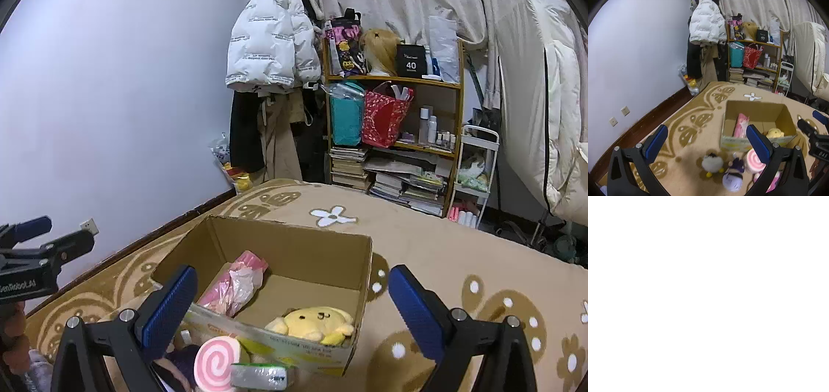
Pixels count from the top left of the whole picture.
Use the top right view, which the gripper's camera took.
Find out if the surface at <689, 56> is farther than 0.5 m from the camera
yep
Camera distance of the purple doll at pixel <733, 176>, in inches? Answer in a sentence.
The purple doll at pixel <733, 176> appears at a camera distance of 6.5 in.
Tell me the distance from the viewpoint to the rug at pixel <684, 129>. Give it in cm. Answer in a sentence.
The rug at pixel <684, 129> appears at a camera distance of 37.0 cm.
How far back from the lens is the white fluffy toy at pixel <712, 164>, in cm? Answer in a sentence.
In this image, the depth of the white fluffy toy at pixel <712, 164> is roughly 20.9 cm.
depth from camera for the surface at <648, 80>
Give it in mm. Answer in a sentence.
The z-distance from the camera to the surface at <648, 80> is 894 mm.
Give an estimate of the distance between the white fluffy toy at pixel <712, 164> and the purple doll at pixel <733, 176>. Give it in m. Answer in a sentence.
The Euclidean distance from the white fluffy toy at pixel <712, 164> to the purple doll at pixel <733, 176> measures 0.069 m.
